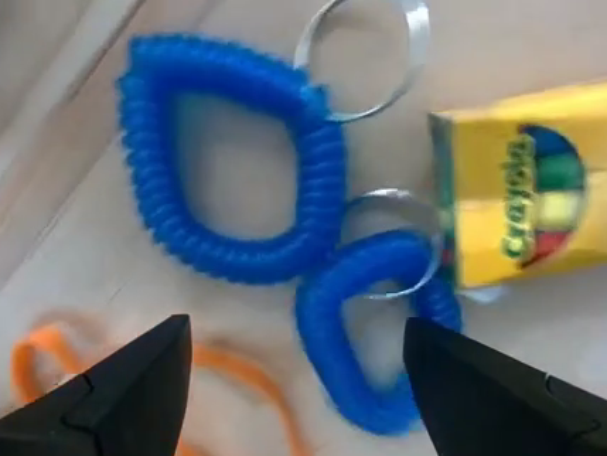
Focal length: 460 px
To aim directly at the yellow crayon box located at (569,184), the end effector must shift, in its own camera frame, up.
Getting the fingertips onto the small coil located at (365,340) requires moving 0.8 in right, 0.3 in down and 0.6 in forward.
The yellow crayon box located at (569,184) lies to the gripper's right.
